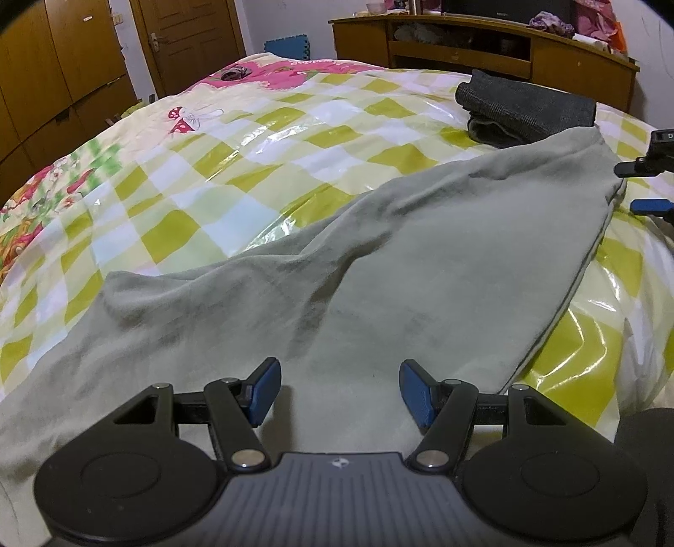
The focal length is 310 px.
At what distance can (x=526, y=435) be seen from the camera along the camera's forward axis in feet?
0.199

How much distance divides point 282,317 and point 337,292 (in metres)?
0.038

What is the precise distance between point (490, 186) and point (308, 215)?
15.7 cm

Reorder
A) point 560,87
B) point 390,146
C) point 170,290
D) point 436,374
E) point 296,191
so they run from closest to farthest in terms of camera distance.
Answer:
point 436,374 → point 170,290 → point 296,191 → point 390,146 → point 560,87

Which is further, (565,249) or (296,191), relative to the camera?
(296,191)

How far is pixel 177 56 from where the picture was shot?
178.9cm

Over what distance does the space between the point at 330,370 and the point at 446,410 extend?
9.2cm

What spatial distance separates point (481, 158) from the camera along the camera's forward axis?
244mm

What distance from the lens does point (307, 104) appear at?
441 mm

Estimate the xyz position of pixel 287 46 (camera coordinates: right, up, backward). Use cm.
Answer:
(-39.8, 188.9, -187.9)

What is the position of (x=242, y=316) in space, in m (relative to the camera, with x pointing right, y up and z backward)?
(-0.061, -0.017, -0.191)

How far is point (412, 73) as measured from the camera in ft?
1.875

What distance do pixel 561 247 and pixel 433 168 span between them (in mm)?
124

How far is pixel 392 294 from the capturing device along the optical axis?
0.615 feet

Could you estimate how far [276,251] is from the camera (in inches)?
8.61

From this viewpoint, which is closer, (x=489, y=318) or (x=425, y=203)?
(x=489, y=318)

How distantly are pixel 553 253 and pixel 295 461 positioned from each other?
0.203 metres

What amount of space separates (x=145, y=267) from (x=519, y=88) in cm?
55.4

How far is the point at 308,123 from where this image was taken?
0.387 m

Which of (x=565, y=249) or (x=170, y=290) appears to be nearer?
(x=565, y=249)

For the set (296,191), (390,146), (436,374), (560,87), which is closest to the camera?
(436,374)

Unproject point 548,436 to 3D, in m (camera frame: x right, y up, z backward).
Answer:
(0.051, -0.036, -0.058)

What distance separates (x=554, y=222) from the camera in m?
0.197
